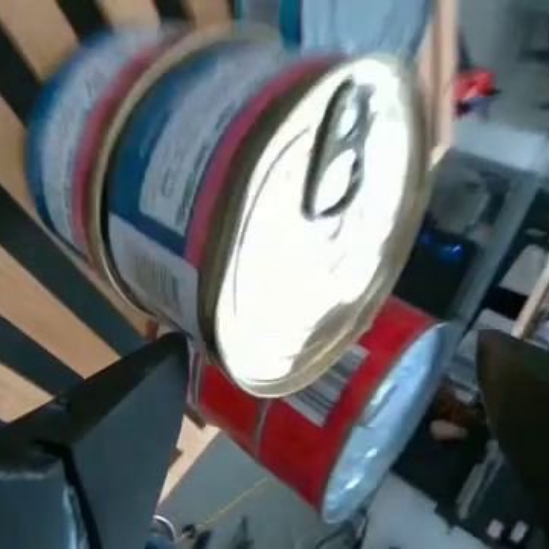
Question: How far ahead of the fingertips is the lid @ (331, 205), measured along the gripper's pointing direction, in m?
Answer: Roughly 0.021 meters.

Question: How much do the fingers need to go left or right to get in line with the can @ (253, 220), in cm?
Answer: Looks like 1.5 centimeters left.

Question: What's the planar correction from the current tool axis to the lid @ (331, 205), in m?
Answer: It's 0.003 meters right and 0.029 meters up.

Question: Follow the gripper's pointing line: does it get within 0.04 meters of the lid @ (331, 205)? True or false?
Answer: True

